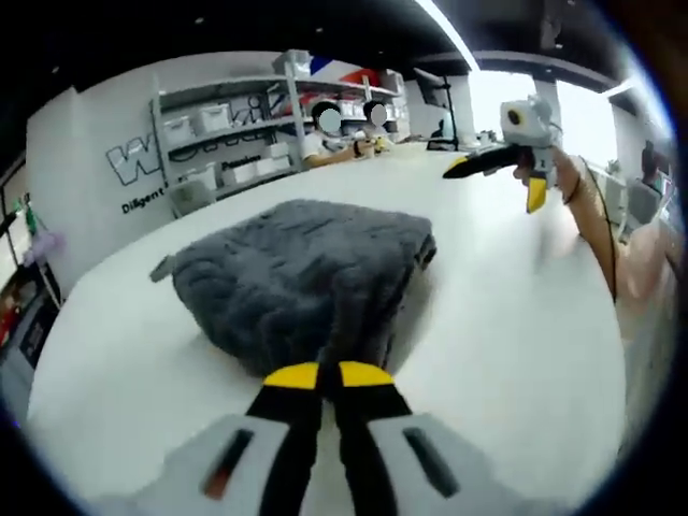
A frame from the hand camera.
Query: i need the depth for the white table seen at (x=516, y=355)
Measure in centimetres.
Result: 10.7 centimetres or so.
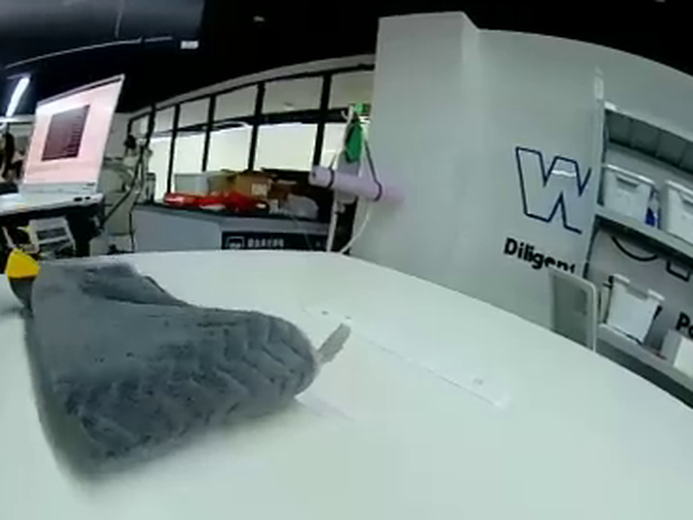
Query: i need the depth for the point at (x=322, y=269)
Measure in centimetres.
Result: 91.2 centimetres or so.
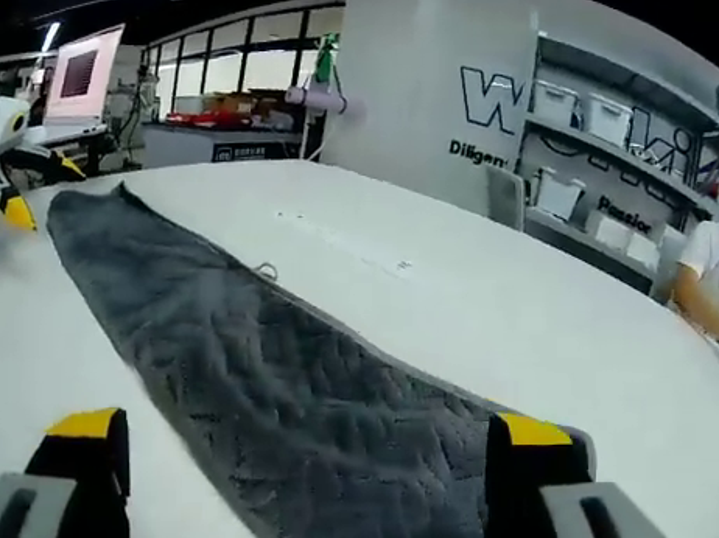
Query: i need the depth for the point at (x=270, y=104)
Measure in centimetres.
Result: 237.6 centimetres or so.
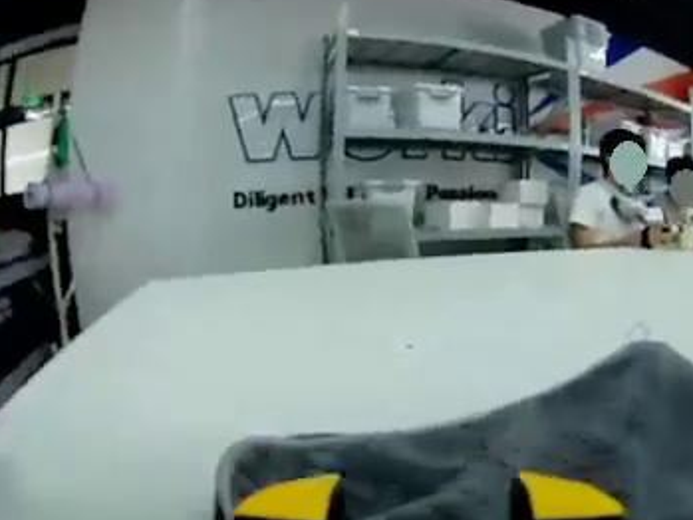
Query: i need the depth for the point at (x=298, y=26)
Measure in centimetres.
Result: 245.1 centimetres or so.
